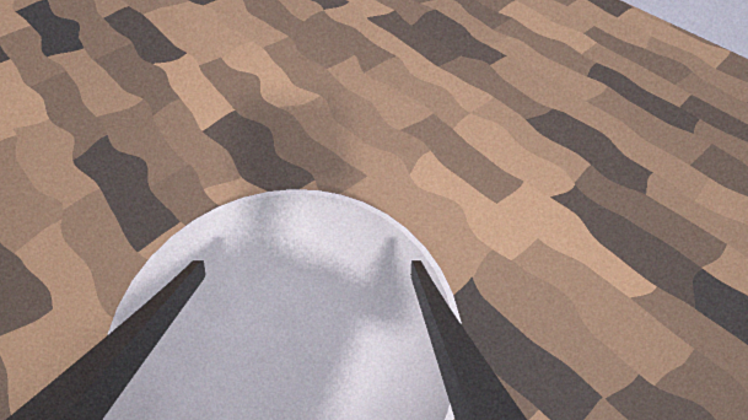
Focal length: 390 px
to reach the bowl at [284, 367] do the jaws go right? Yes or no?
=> no
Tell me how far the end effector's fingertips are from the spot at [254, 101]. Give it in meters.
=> 0.194
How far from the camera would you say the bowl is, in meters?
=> 0.194
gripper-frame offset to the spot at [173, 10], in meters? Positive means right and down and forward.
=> (-0.145, -0.134, 0.271)
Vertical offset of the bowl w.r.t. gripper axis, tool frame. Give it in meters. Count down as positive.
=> 0.063
